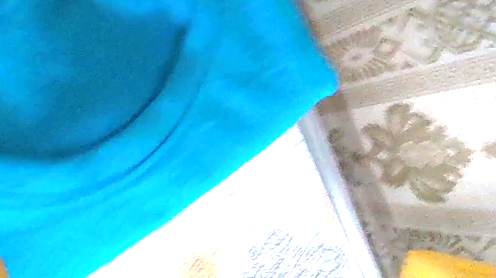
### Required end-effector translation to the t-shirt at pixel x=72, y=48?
48 millimeters left, 32 millimeters up and 80 millimeters forward

